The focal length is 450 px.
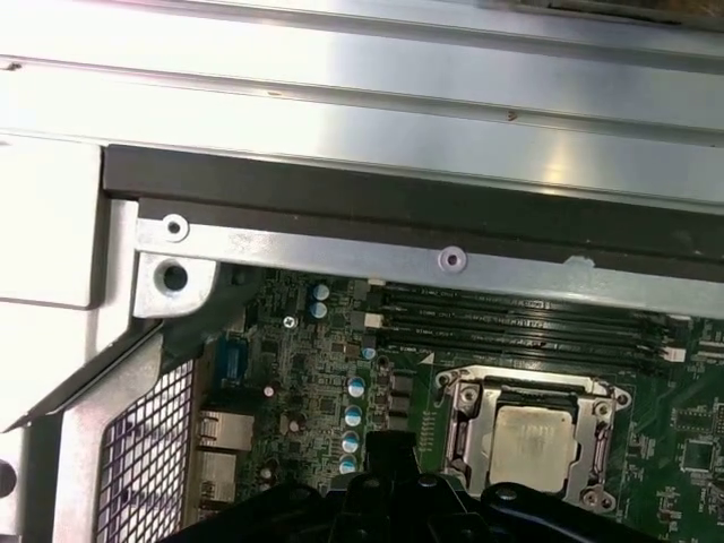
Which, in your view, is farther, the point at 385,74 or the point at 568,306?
the point at 385,74

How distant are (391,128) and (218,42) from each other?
0.345 ft

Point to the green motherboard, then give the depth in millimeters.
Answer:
[311,390], 232 millimeters

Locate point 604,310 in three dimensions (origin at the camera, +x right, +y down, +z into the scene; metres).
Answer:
(0.125, 0.017, 0.227)

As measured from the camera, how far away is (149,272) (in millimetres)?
82

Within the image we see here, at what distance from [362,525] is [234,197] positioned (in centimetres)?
6.9

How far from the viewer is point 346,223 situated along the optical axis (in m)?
0.080

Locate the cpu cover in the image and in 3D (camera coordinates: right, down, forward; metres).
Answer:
[458, 422], at (0.051, 0.075, 0.229)

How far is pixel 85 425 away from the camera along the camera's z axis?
0.316ft

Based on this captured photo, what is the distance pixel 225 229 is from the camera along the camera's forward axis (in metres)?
0.080

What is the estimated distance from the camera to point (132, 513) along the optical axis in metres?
0.150

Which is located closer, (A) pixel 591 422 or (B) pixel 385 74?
(A) pixel 591 422

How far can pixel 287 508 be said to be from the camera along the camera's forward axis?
99 millimetres

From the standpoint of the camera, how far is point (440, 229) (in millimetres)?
79

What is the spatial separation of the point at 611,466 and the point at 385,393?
12.6 centimetres

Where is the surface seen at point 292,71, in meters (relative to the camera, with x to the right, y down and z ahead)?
(-0.037, -0.113, 0.247)

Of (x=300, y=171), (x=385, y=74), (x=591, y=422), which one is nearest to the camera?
(x=300, y=171)

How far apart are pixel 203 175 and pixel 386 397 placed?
177 mm

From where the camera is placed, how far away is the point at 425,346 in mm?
228
